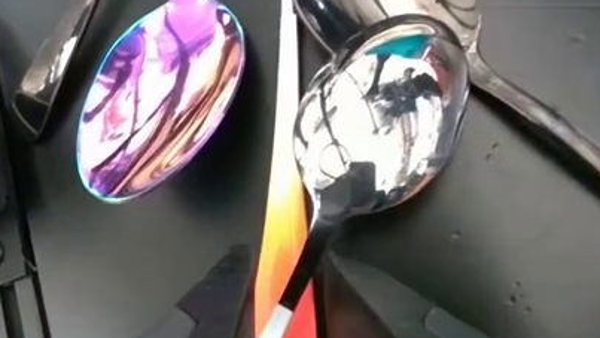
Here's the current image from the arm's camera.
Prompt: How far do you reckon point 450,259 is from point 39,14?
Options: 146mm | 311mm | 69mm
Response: 146mm

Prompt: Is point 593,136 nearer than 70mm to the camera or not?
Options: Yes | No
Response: No

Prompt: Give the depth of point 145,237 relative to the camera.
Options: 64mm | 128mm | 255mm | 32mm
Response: 128mm

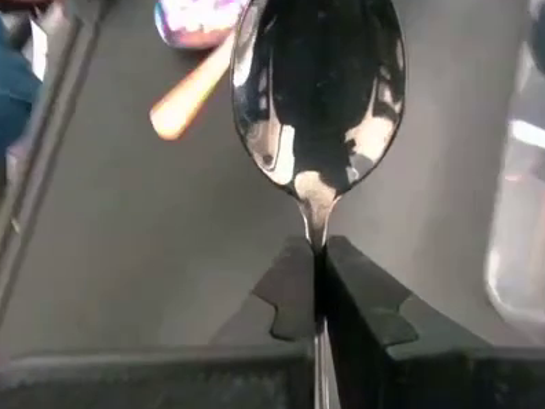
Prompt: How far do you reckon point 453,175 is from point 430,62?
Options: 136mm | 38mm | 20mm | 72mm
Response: 72mm

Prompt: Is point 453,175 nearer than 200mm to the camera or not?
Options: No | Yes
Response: No

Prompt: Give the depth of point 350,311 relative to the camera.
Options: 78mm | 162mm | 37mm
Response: 78mm

